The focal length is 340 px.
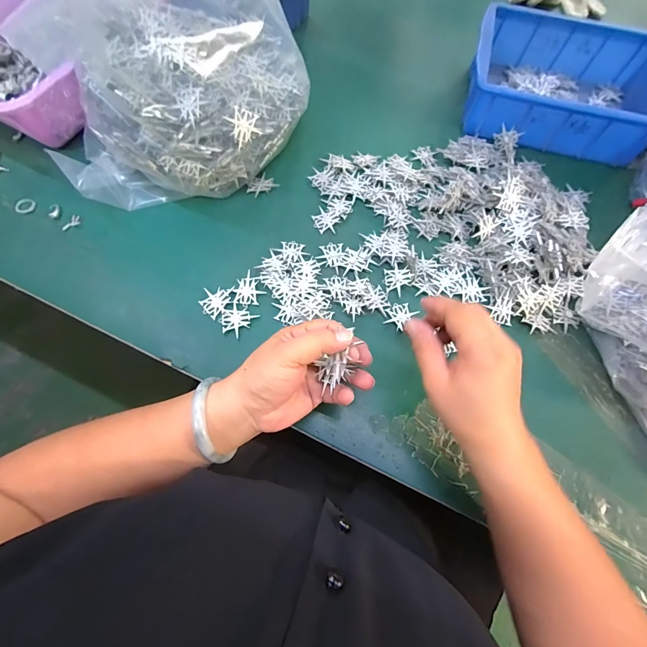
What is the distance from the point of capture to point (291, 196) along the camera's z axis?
1.386 ft

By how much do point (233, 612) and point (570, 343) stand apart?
0.390 metres

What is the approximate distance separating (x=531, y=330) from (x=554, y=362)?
0.129ft

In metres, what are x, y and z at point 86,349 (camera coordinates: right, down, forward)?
(-0.742, 0.082, 1.061)

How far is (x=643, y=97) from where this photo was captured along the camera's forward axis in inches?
17.69

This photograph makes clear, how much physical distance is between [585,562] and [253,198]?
451 mm

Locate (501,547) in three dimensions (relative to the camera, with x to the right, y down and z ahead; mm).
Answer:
(134, 169, 256)

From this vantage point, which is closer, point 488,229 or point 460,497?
point 460,497

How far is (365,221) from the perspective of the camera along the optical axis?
410mm

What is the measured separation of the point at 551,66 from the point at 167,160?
561 millimetres

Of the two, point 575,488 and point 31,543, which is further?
point 575,488

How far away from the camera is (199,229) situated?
40.0 centimetres

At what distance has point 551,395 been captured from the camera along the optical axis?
344 mm

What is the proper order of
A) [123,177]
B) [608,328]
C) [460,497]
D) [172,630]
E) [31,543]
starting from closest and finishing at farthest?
[172,630] < [31,543] < [460,497] < [608,328] < [123,177]

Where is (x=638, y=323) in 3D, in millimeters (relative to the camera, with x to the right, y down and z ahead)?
(316, 0, 339)

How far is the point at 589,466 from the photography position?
321 mm

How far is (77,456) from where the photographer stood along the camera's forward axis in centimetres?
25.0

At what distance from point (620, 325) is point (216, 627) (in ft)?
1.376

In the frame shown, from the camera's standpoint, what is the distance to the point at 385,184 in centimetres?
42.1

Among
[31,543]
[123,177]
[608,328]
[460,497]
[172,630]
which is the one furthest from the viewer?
[123,177]

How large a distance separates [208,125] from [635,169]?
546 millimetres

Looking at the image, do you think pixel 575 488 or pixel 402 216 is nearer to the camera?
pixel 575 488

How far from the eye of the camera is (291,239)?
399 mm
